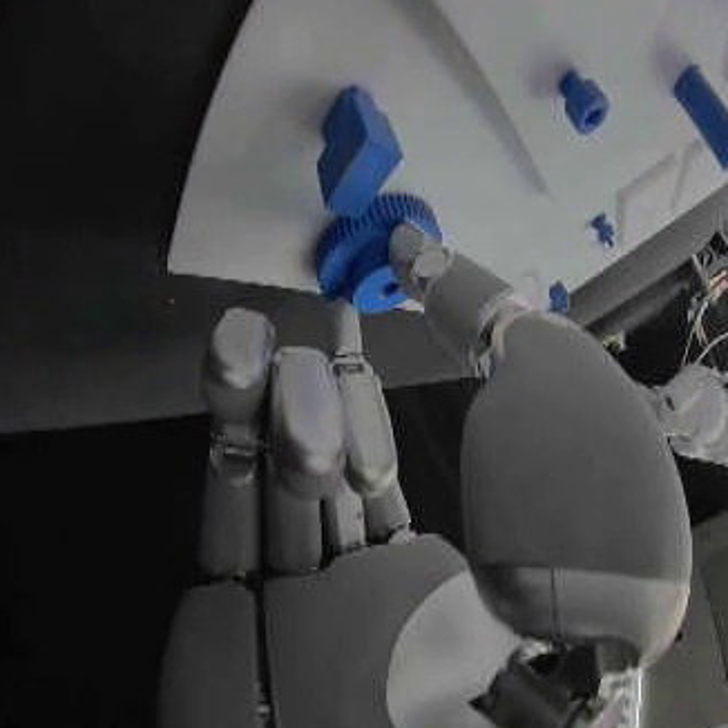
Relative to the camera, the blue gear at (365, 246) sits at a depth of 12.5 centimeters.
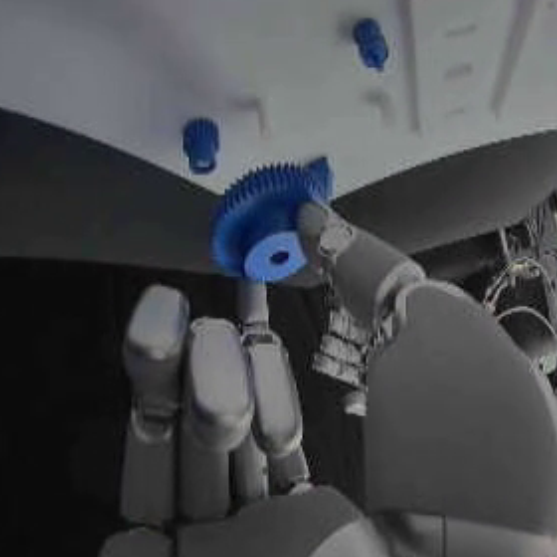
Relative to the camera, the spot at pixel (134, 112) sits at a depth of 12.6 centimeters.
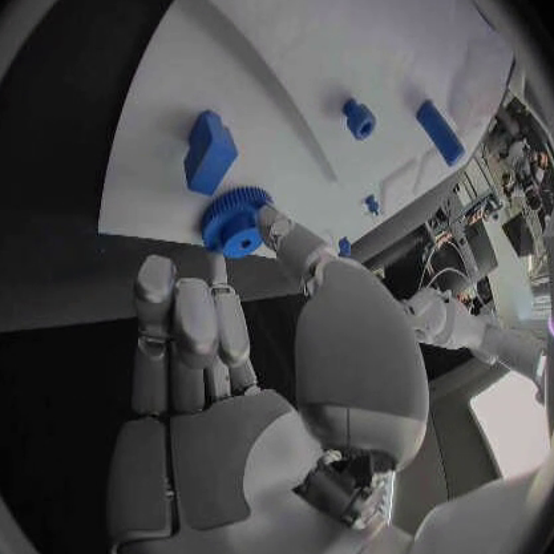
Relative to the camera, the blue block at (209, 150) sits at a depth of 5.5 centimeters.
